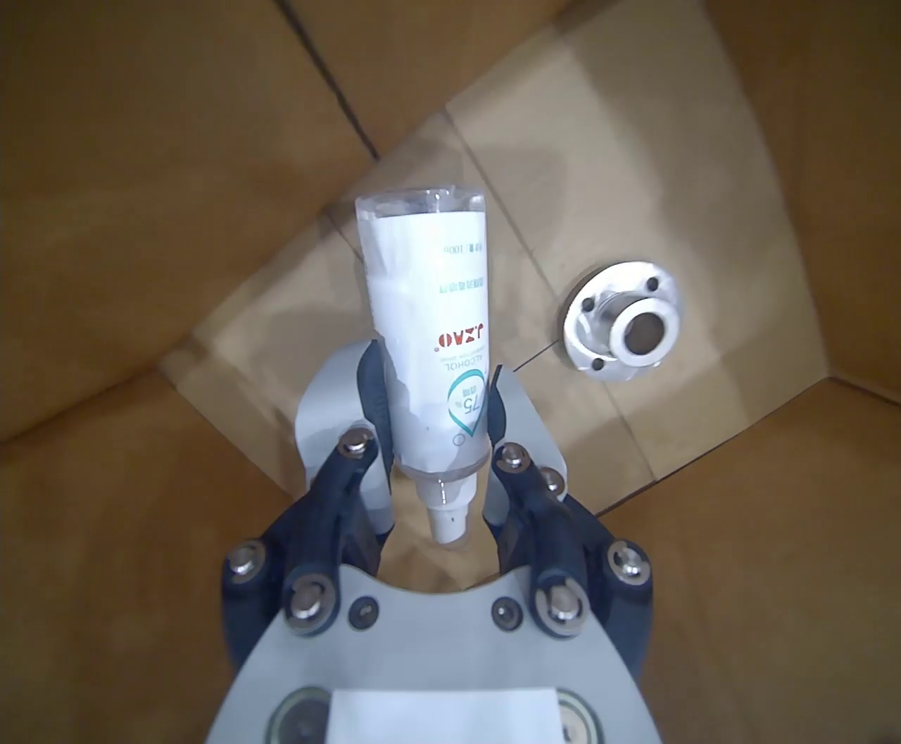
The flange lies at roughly 14.0 cm from the camera.
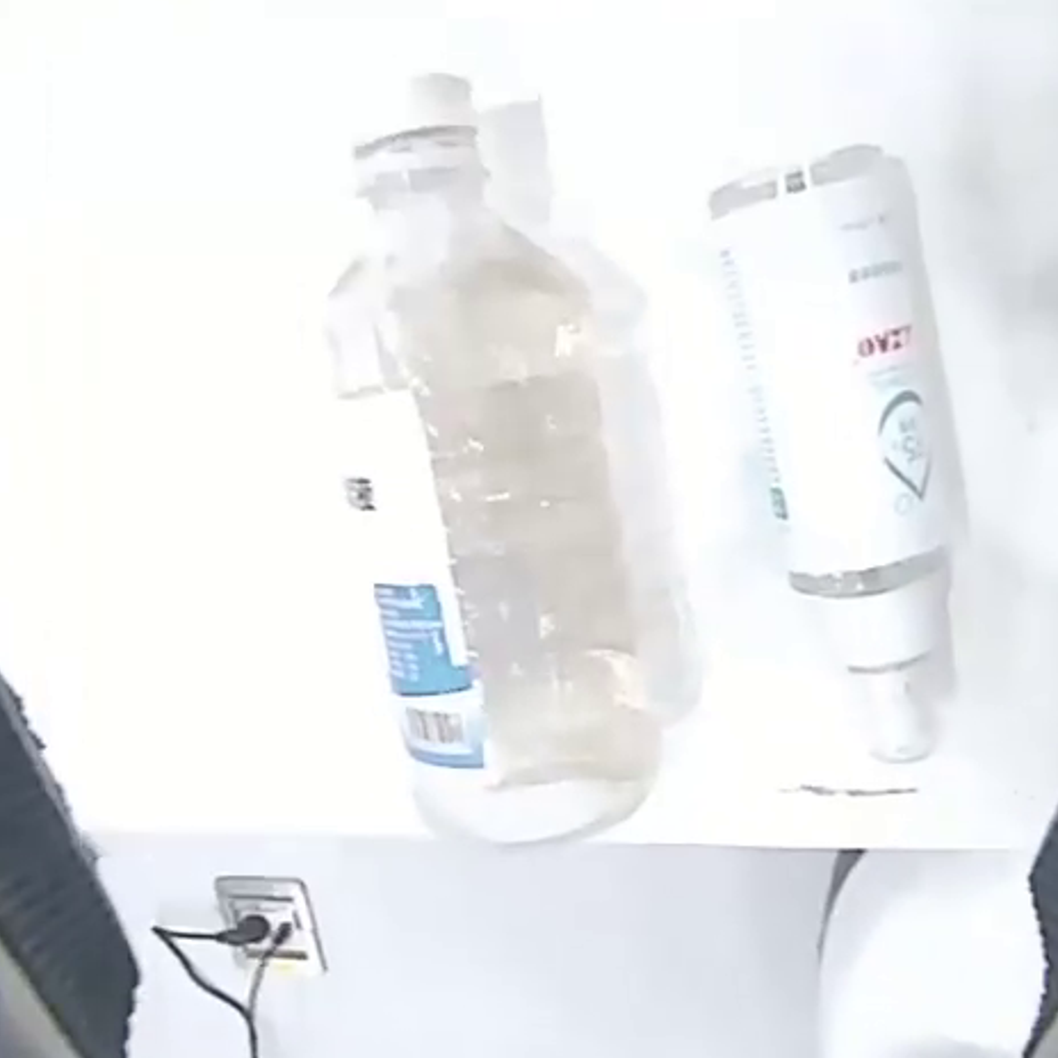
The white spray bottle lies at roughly 23.5 cm from the camera.
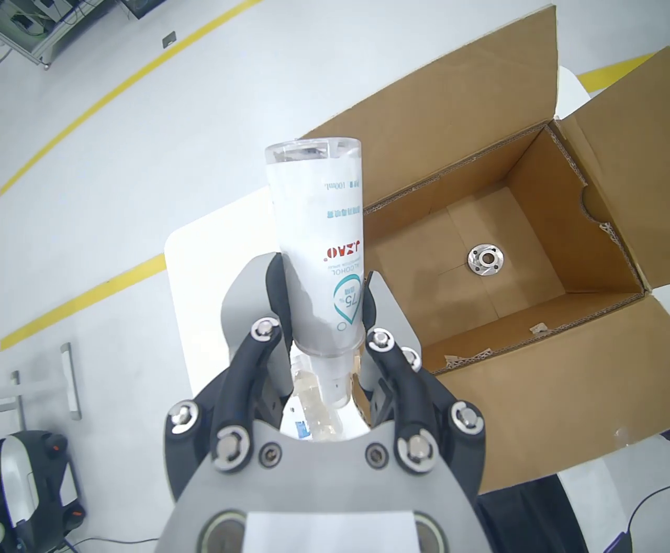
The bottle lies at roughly 9.7 cm from the camera.
